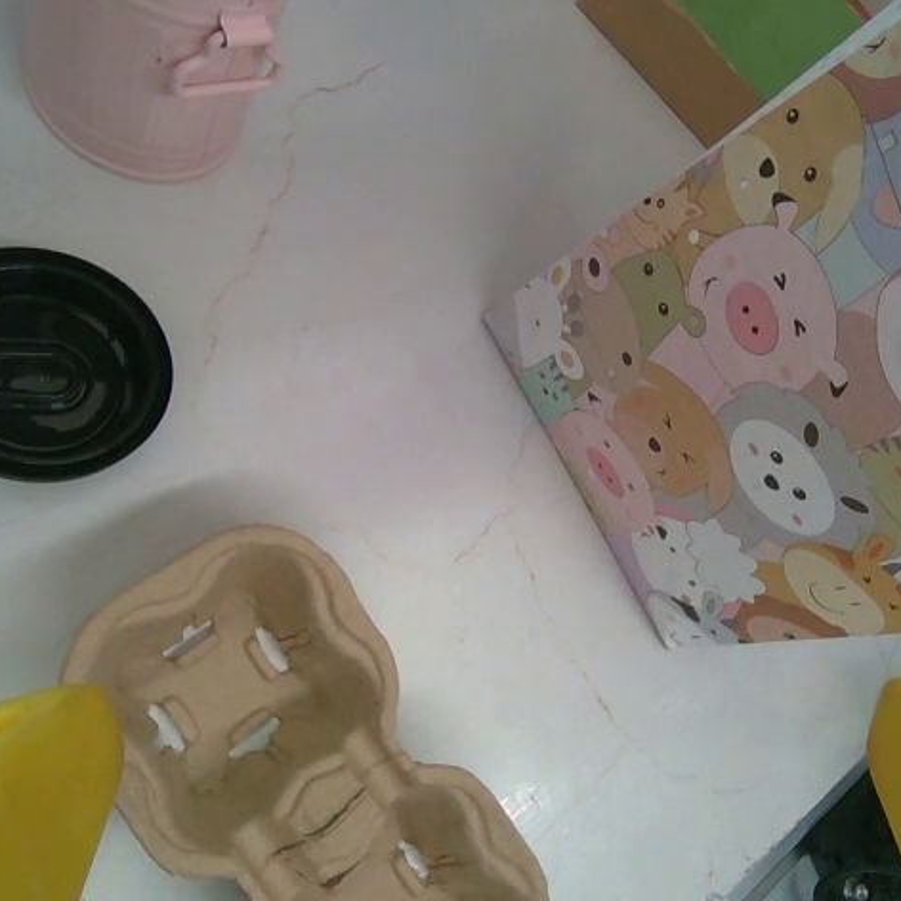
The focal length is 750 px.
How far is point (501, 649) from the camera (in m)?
0.361
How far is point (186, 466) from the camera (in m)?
0.311
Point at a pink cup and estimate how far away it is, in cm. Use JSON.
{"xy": [146, 75], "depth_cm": 27.5}
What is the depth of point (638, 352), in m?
0.326
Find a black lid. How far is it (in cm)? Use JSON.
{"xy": [31, 367], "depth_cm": 28.3}
